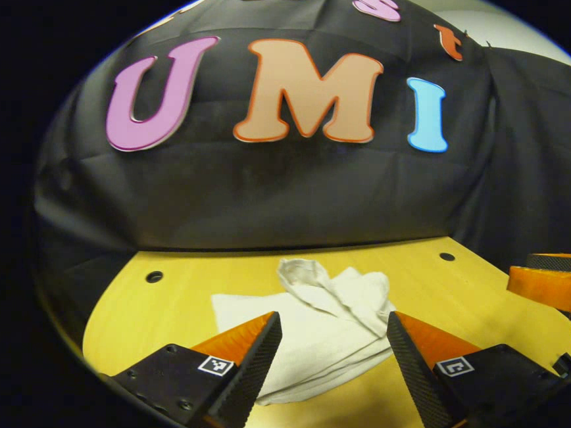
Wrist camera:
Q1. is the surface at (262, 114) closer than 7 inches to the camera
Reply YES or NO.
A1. NO

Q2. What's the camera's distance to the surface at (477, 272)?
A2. Approx. 14.7 inches

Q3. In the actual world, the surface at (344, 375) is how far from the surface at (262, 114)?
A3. Approx. 20.9 inches

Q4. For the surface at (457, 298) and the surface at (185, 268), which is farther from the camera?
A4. The surface at (185, 268)

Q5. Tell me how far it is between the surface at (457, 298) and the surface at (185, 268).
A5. Approx. 25.9 inches

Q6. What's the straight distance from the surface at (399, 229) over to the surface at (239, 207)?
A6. Approx. 17.0 inches

